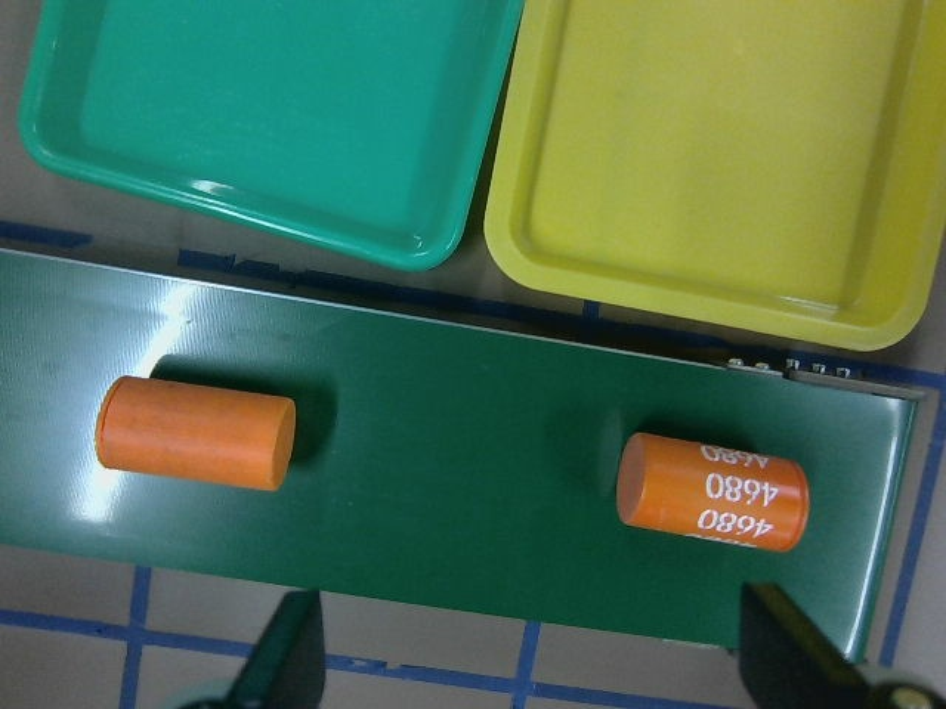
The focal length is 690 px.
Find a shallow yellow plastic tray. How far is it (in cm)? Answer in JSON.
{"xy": [720, 161], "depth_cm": 41.1}
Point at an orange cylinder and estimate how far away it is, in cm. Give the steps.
Pixel: (688, 488)
Edge pixels: (618, 475), (807, 509)
Span in the image = √((807 - 618)² + (509 - 475)²) = 192 px
True span ≈ 8.8 cm
Distance from the camera = focal length × true span / span in the image = 690 × 8.8 / 192 = 31.6 cm
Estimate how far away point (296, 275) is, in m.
0.410
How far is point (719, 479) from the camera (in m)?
0.322
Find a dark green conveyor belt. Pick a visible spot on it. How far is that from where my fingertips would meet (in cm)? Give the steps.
Where the fingertips would meet: pixel (526, 601), depth ≈ 16.0 cm
Dark green conveyor belt: pixel (454, 468), depth ≈ 35.6 cm
Forward = object depth - fingertip depth = 35.6 - 16.0 = 19.6 cm
Right of the fingertips ≈ -2.3 cm
Down from the fingertips ≈ 0.2 cm
Total distance = √(forward² + right² + down²) = √(19.6² + (-2.3)² + 0.2²) = 19.7 cm
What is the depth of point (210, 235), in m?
0.406
